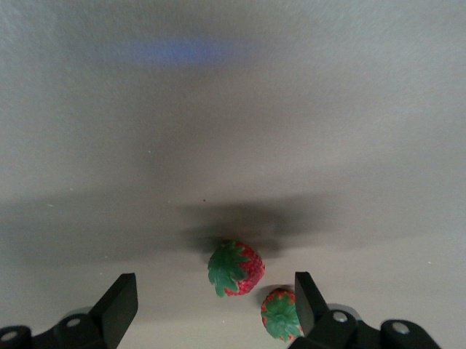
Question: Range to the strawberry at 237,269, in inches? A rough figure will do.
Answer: approx. 6 in

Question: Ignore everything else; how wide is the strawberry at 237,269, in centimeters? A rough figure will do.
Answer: approx. 3 cm

